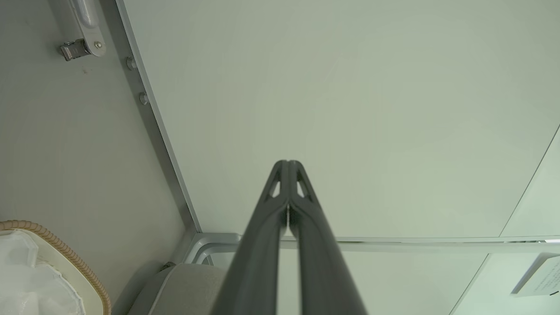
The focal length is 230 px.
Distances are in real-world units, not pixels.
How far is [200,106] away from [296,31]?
0.30 meters

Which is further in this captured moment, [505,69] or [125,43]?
[125,43]

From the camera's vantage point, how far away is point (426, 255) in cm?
85.4

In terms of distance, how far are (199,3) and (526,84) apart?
74.1 cm

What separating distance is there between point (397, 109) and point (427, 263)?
667 millimetres

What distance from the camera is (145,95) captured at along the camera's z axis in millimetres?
663

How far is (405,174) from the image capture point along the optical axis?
67.0cm

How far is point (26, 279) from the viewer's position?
0.32 meters

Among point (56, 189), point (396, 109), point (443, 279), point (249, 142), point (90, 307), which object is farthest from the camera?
point (443, 279)

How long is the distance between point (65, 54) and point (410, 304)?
1437 millimetres

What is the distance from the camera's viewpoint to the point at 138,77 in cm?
65.4

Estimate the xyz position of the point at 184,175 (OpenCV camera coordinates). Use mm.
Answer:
(-305, 59, 754)

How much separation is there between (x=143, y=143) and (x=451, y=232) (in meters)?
1.04

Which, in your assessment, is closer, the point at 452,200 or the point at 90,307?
the point at 90,307

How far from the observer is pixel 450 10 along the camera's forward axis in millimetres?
439

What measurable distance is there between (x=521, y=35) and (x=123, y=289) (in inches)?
42.52

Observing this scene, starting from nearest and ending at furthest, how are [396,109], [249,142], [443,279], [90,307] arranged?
[90,307] → [396,109] → [249,142] → [443,279]

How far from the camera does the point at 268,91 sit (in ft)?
1.89

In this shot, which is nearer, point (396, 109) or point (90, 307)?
point (90, 307)

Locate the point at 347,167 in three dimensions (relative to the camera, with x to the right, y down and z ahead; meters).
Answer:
(0.196, 0.029, 0.678)

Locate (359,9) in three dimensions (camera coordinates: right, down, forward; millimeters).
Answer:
(159, -296, 461)

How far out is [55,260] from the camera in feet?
1.04

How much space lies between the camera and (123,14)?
50.5 centimetres
